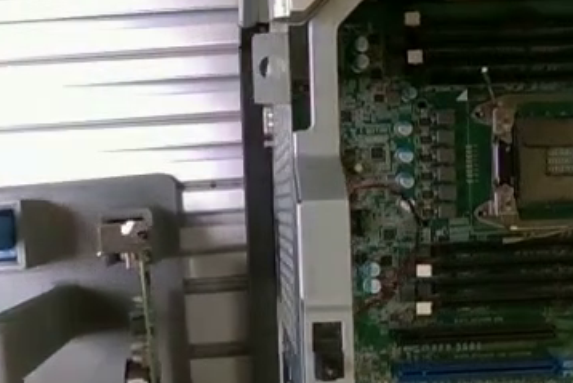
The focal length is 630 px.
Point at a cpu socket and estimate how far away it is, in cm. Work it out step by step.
Pixel: (567, 154)
Edge pixels: (558, 94), (563, 227)
Apparent span = sqrt((563 - 558)**2 + (227 - 94)**2) = 133 px
Real span ~ 7.6 cm
Distance from the camera = focal length * real span / apparent span = 630 * 7.6 / 133 = 36.0 cm
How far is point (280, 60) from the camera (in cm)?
21.9
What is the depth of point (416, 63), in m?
0.340
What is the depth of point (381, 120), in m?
0.357
